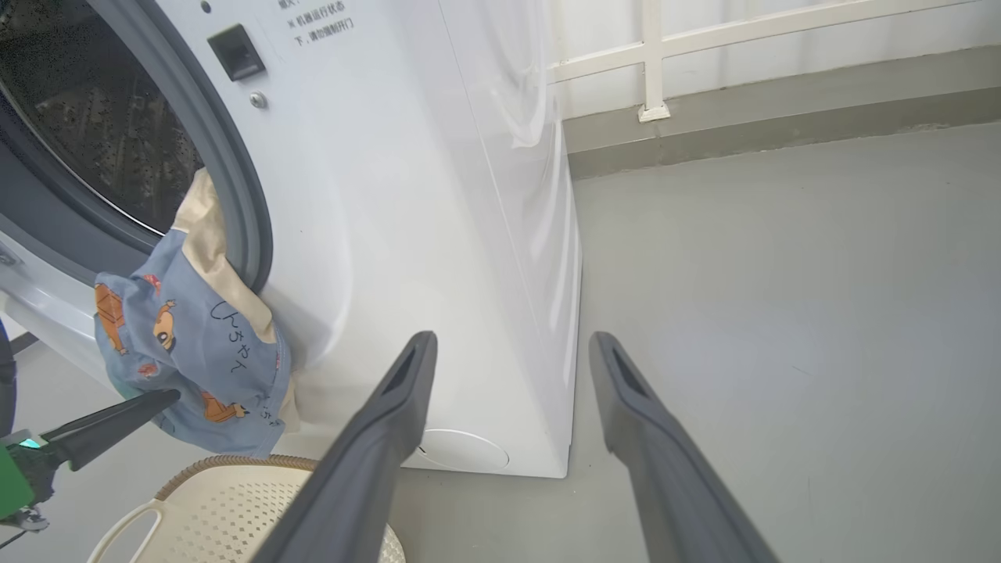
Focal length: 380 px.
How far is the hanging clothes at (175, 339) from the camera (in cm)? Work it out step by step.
Physical size ≈ 12.9 cm
Edges: (107, 371), (261, 300)
Size in pixels = √((261 − 107)² + (371 − 300)²) = 170 px
Distance from the camera = focal length × physical size ÷ size in pixels = 380 × 12.9 ÷ 170 = 28.8 cm
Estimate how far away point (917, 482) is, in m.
0.331
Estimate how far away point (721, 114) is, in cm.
84.8
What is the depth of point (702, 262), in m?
0.624
